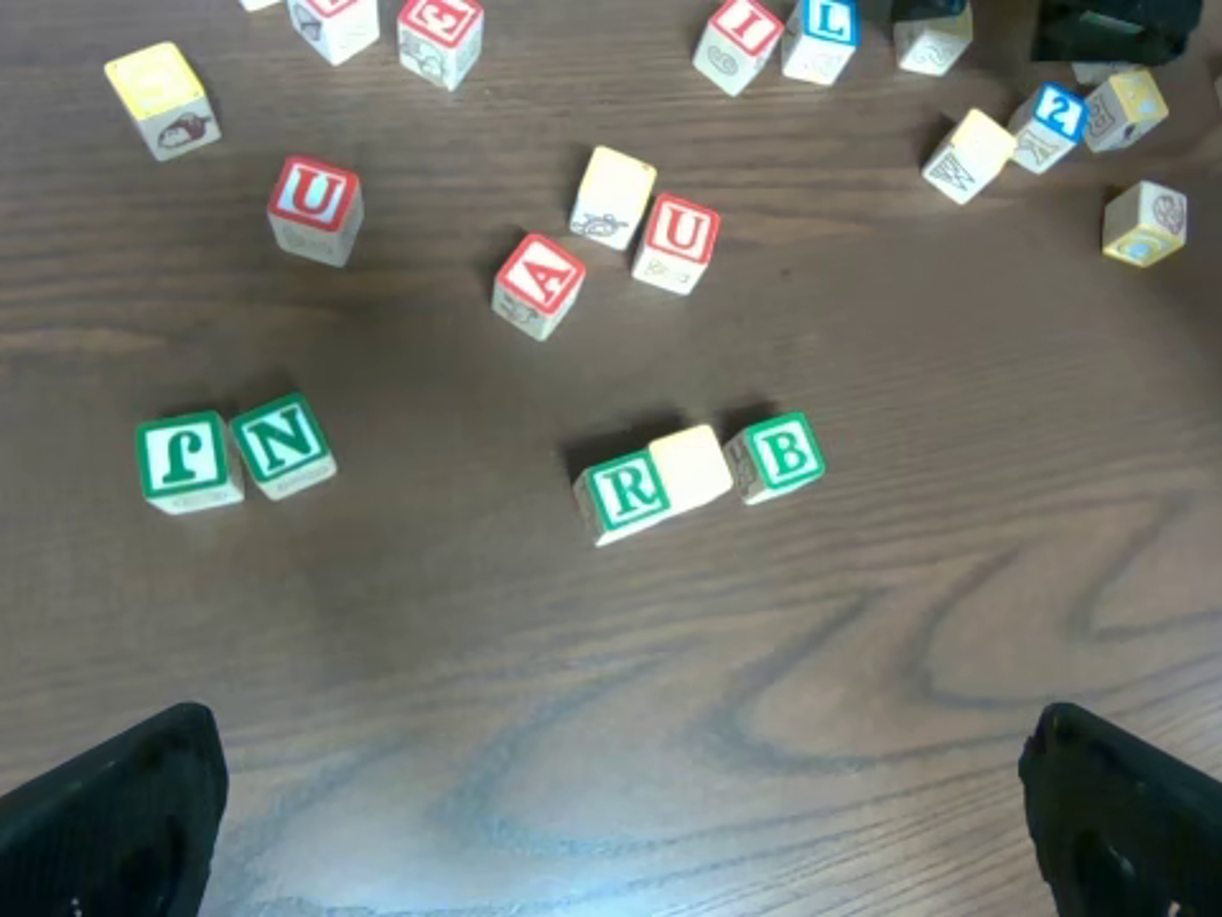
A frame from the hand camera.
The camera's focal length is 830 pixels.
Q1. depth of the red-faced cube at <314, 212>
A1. about 0.341 meters

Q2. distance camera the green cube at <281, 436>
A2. about 0.316 meters

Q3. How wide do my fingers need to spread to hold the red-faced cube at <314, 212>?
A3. about 0.037 meters

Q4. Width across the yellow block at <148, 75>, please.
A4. about 0.030 meters

